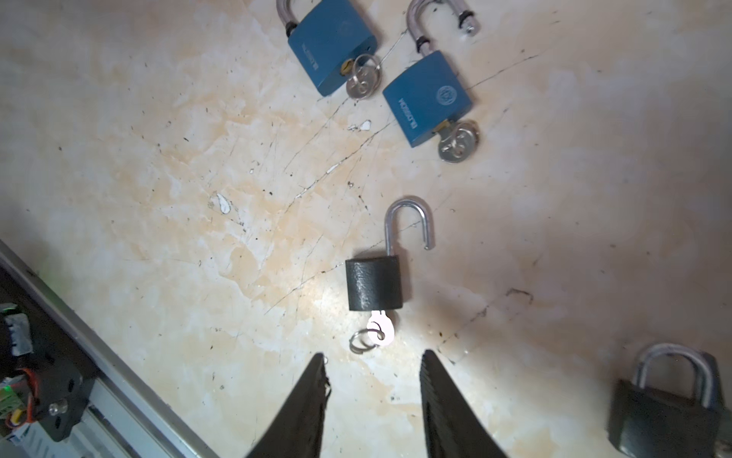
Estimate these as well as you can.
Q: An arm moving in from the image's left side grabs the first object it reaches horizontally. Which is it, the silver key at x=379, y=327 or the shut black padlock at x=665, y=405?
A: the silver key
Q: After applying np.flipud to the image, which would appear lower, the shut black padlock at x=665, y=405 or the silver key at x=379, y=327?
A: the silver key
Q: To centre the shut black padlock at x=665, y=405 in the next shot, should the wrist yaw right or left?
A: right
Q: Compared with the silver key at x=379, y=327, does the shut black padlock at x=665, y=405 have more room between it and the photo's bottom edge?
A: no
